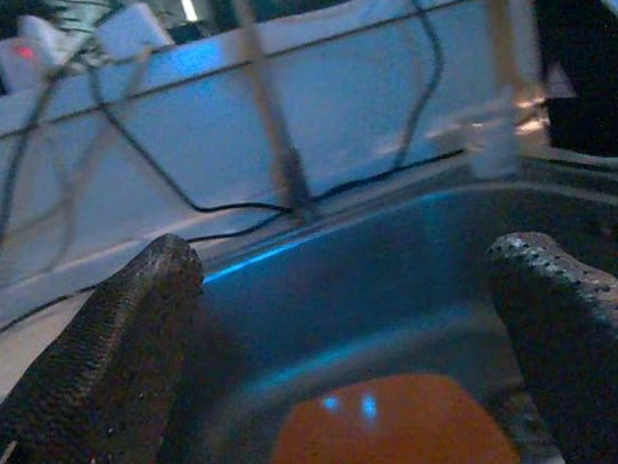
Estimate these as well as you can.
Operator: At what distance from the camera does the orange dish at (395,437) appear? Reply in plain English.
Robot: Looking through the camera, the orange dish at (395,437) is about 402mm away.
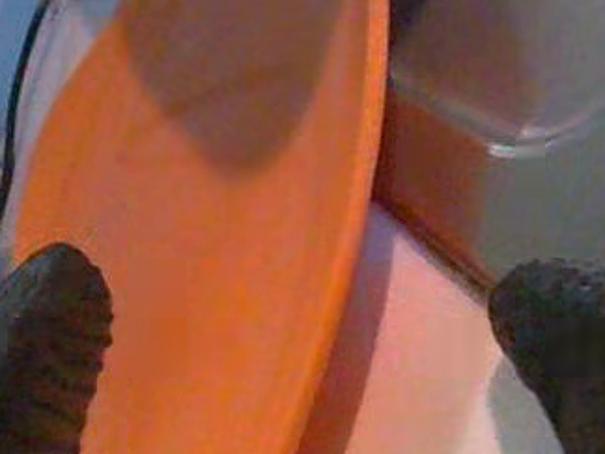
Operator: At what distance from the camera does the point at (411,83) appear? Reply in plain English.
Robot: Looking through the camera, the point at (411,83) is about 155mm away.
